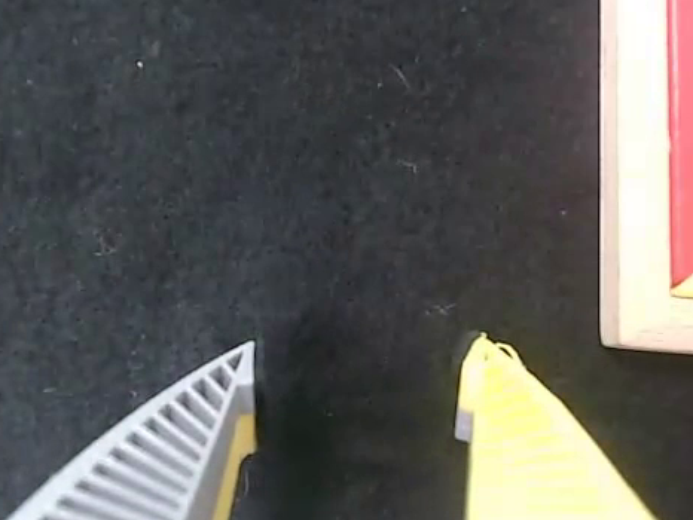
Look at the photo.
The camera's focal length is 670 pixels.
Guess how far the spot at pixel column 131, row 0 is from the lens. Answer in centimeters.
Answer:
14.5 cm
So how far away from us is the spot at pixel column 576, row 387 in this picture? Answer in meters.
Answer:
0.140 m
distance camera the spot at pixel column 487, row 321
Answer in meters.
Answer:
0.141 m
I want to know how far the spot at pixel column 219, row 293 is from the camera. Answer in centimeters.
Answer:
13.9 cm
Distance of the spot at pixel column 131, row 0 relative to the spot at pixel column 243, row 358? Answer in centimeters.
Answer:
8.5 cm
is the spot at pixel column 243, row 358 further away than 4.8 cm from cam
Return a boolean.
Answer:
true
